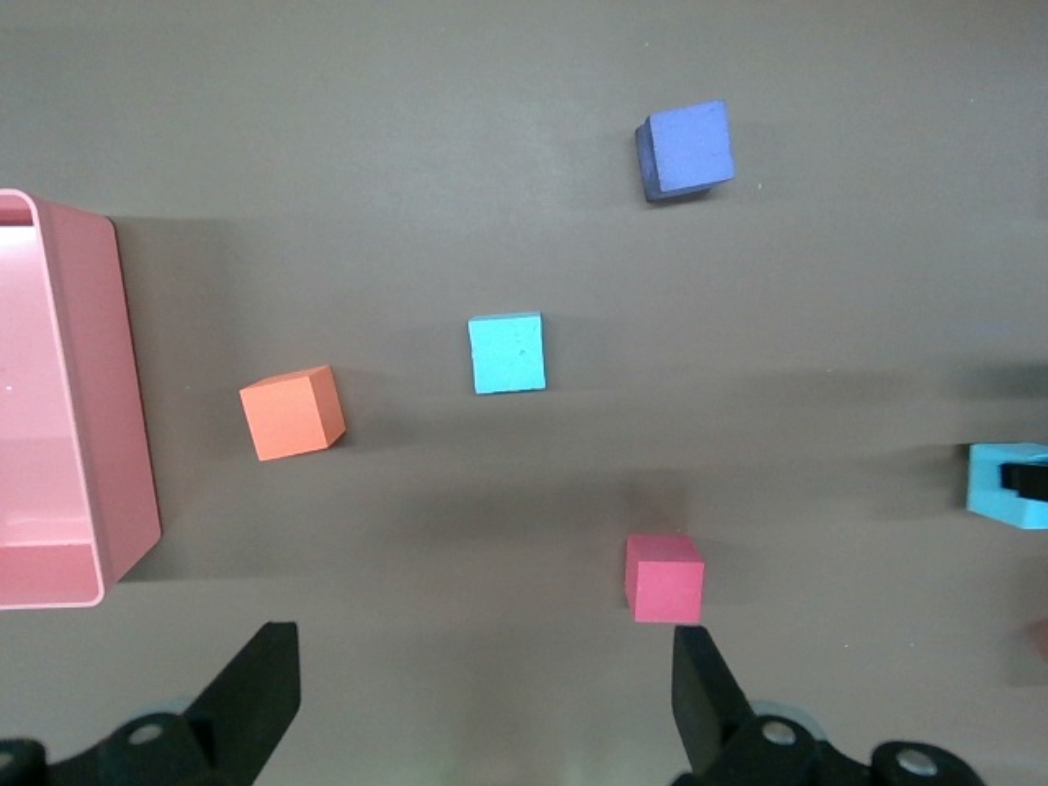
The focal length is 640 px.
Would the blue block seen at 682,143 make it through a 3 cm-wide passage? nope
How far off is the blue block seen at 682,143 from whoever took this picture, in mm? Close to 481 mm.
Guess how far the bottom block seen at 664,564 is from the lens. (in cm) The camera is 55.3 cm from the bottom block seen at 664,564.
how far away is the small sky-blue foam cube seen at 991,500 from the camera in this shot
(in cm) It's 55.6 cm away.
